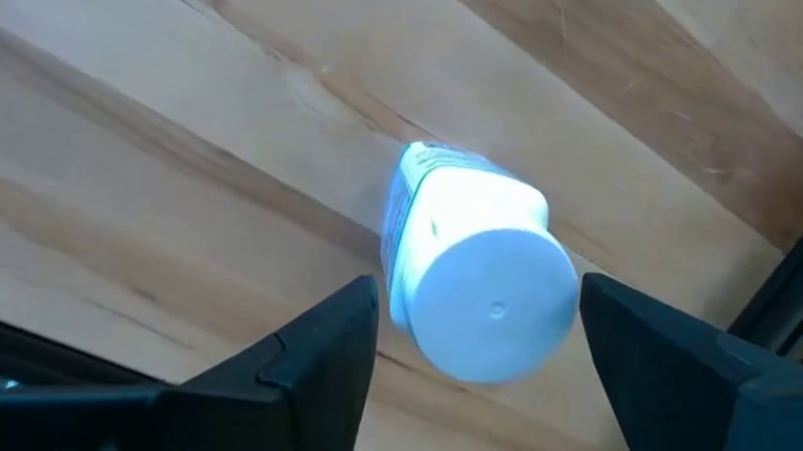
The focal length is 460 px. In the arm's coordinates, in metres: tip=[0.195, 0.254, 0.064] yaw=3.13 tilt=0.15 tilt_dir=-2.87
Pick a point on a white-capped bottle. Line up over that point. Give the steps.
White-capped bottle: pixel (470, 278)
Where the gripper would land: (488, 291)
Error right in the picture ≈ -0.008 m
Error up in the picture ≈ 0.011 m
Picture right, in the arm's axes = (cos(yaw), sin(yaw)) = (cos(3.13), sin(3.13)) = (-1.000, 0.012)
Picture up, in the arm's axes = (-sin(yaw), cos(yaw)) = (-0.012, -1.000)
Move = error right × picture right + error up × picture up = -0.008 × (-1.000, 0.012) + 0.011 × (-0.012, -1.000) = (0.008, -0.011) m
Goal = tip + move = (0.195, 0.254) + (0.008, -0.011) = (0.203, 0.243) m
Length of the move = √(0.008² + (-0.011)²) = 0.014 m
Lined up before the move (within 0.02 m)? 0.014 < 0.02, so yes
